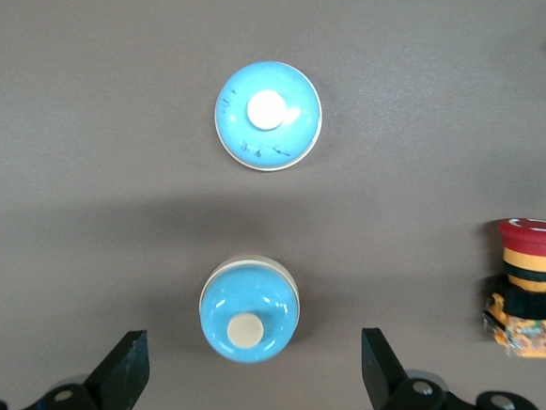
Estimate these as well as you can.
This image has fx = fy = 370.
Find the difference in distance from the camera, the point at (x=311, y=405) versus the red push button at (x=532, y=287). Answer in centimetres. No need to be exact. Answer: Around 4 centimeters
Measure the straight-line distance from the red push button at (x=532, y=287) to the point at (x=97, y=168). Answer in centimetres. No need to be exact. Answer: Around 27 centimeters
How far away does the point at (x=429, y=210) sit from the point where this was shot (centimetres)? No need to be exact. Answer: Around 23 centimeters
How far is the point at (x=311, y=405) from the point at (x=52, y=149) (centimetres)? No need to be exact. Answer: Around 24 centimeters
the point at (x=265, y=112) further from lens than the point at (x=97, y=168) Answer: No
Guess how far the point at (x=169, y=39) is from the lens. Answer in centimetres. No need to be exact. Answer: Around 22 centimeters
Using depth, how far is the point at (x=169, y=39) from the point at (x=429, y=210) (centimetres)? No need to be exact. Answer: Around 19 centimeters
